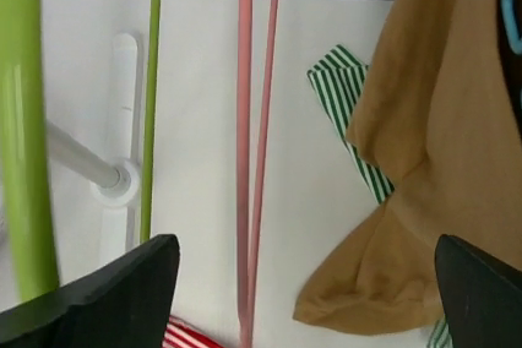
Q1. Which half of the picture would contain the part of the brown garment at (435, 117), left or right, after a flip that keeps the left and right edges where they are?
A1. right

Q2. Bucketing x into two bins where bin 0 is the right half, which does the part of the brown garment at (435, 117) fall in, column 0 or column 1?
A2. column 0

